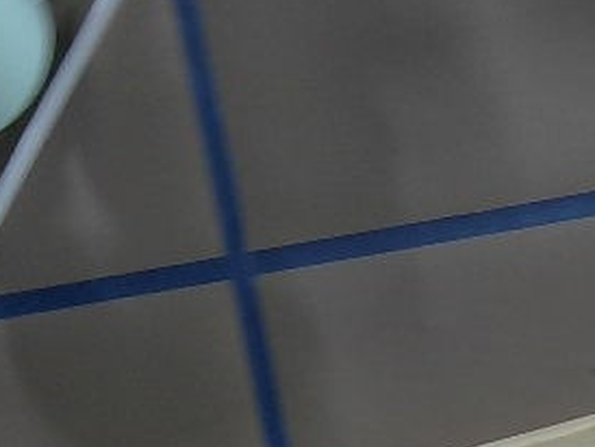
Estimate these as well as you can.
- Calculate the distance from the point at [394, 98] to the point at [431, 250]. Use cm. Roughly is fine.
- about 6 centimetres
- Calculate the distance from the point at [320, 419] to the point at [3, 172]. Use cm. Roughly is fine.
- about 16 centimetres
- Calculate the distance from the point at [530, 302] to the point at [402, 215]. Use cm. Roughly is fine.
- about 6 centimetres
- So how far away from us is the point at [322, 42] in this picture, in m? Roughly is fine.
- about 0.42 metres
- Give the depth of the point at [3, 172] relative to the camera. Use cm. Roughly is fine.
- about 43 centimetres
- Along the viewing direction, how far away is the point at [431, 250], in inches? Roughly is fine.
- about 16 inches
